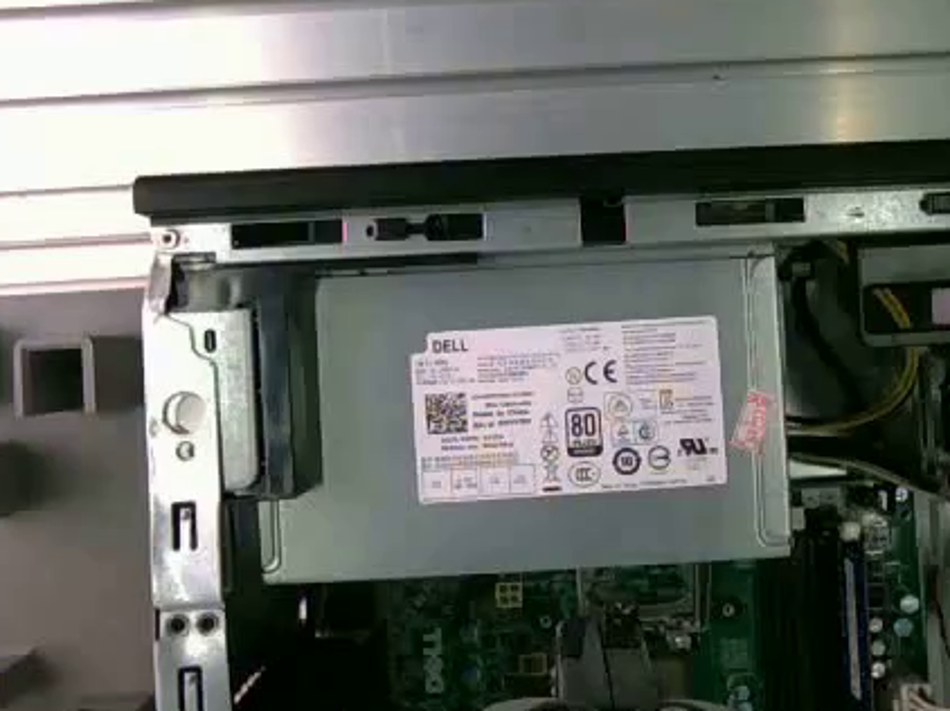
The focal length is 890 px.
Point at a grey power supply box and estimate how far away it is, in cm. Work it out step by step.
Pixel: (527, 412)
Opposite edges: (322, 425), (781, 400)
Apparent size = √((781 - 322)² + (425 - 400)²) = 460 px
True size ≈ 11.5 cm
Depth = focal length · true size / apparent size = 890 · 11.5 / 460 = 22.2 cm
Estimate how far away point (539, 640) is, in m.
0.356
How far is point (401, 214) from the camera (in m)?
0.213
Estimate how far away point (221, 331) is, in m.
0.209
